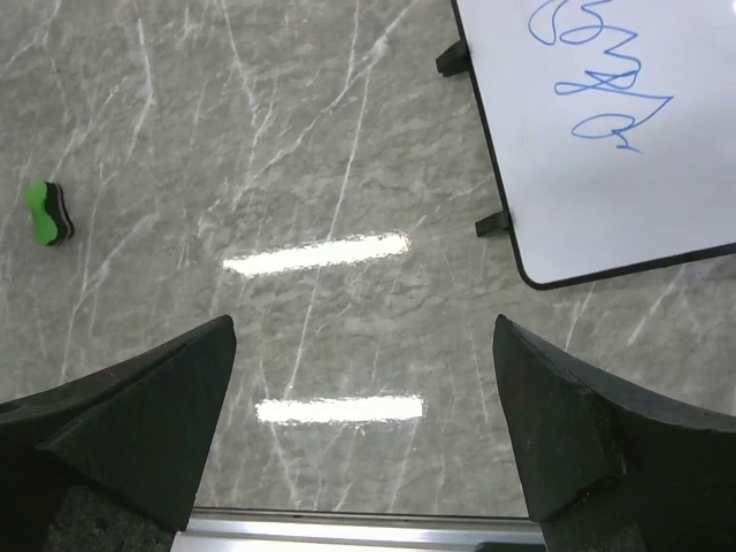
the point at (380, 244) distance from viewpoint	41.7 centimeters
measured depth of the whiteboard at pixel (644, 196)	27.7 centimeters
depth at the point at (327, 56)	43.7 centimeters
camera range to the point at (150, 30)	49.8 centimeters
